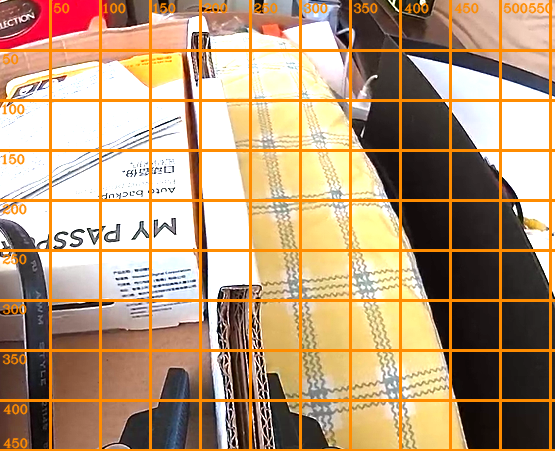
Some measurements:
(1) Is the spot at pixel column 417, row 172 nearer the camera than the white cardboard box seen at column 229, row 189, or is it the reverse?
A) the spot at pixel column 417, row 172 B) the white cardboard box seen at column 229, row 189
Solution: B
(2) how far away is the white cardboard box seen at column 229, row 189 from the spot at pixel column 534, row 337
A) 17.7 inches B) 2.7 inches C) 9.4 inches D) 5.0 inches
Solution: D
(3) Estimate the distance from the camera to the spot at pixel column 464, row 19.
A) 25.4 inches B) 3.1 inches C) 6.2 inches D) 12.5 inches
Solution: A
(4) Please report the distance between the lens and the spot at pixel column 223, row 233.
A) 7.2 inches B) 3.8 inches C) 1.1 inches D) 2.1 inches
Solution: B
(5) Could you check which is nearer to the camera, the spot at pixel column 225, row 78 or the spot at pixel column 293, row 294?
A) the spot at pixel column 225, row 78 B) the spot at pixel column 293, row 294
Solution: B
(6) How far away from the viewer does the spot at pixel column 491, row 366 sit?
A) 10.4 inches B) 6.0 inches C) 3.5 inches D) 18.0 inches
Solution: B
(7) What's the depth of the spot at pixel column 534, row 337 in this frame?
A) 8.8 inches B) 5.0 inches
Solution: B
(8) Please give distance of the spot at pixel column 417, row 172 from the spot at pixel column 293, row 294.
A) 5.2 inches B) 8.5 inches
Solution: A
